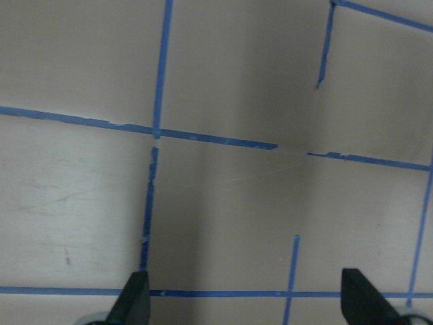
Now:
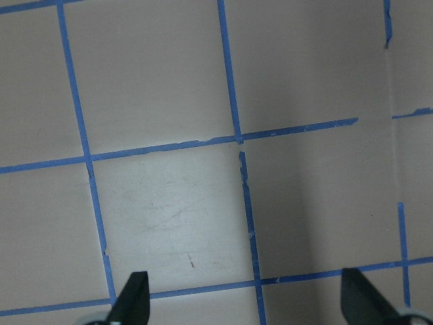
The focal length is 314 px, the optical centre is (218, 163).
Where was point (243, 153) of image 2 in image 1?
[156, 149]
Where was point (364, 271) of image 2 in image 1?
[250, 297]
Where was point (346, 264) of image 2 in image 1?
[234, 287]
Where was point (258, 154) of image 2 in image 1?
[172, 154]
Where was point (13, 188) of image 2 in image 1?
out of view
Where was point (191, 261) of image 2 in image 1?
[68, 256]
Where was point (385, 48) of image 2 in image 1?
[316, 88]
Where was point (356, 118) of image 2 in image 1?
[276, 145]
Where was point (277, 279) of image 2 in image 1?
[161, 292]
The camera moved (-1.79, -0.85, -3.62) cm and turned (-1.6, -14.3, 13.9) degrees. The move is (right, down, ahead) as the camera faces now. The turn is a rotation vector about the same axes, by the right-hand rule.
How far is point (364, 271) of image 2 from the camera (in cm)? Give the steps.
In image 1: (250, 297)
Lens distortion: small
Corrected for the turn = (250, 297) rotated by (1.6, 14.3, -13.9) degrees = (365, 274)
Disparity in y = 274 − 271 = 3 px, too small to triangulate
Depth by eye ≈ 51.3 cm
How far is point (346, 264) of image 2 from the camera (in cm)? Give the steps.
In image 1: (234, 287)
Lens distortion: small
Corrected for the turn = (234, 287) rotated by (1.6, 14.3, -13.9) degrees = (344, 266)
Disparity in x = 344 − 346 = -2 px, too small to triangulate
Depth by eye ≈ 51.2 cm
